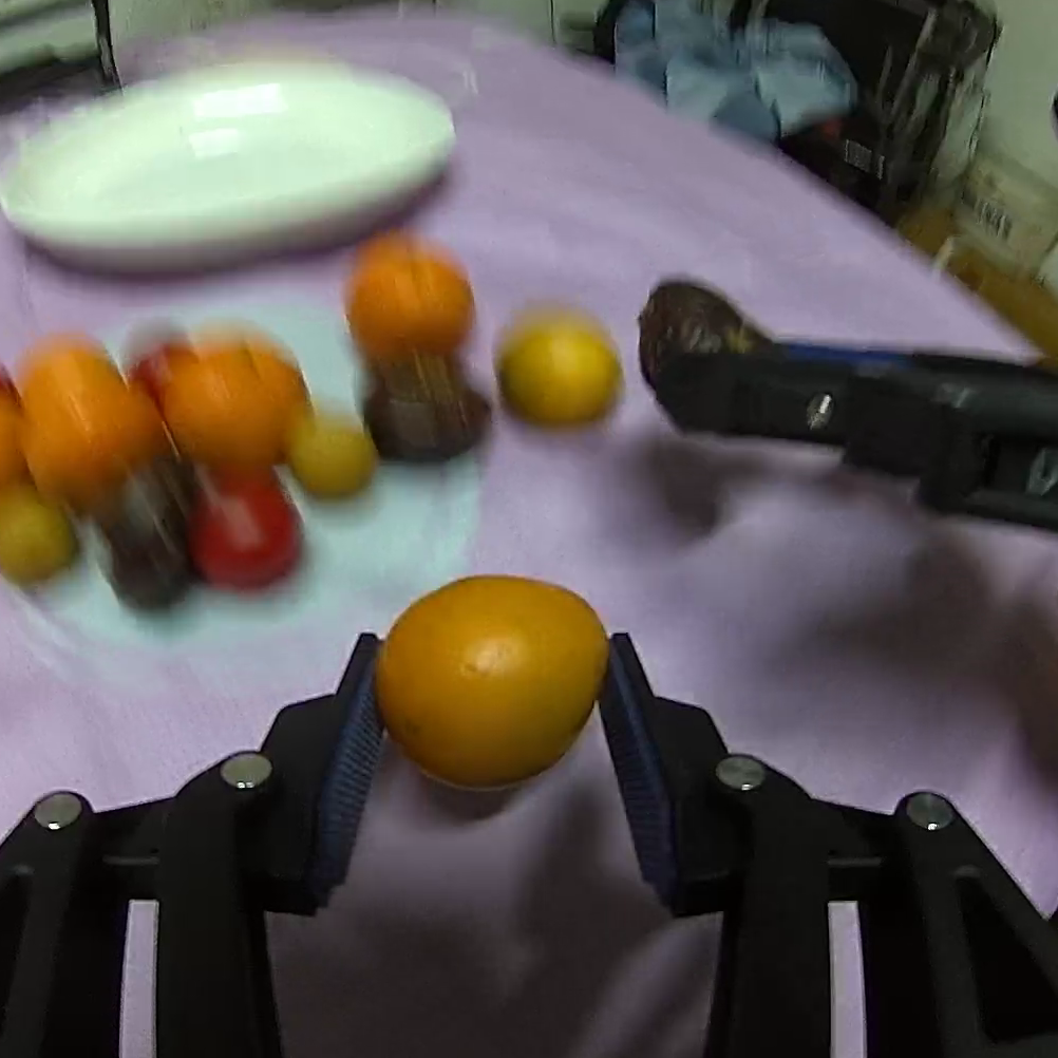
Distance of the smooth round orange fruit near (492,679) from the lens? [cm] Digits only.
9.4
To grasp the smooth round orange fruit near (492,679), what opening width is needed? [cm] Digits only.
3.6
